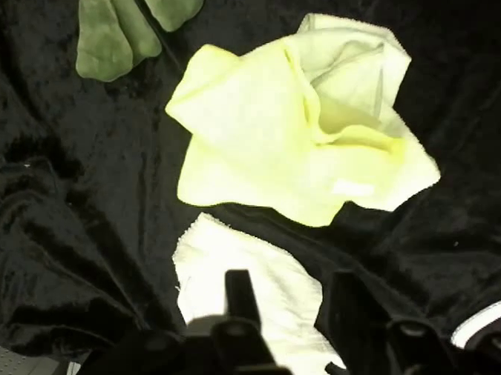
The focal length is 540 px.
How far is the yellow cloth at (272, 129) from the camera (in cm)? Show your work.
True span: about 18.0 cm
Endpoints: (188, 149), (393, 102)
Span in pixels = sqrt((393 - 188)^2 + (149 - 102)^2) = 210 px
Distance = focal length * true span / span in pixels = 540 * 18.0 / 210 = 46.3 cm
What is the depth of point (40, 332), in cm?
62.5
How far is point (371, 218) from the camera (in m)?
0.519
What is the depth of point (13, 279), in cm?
61.4
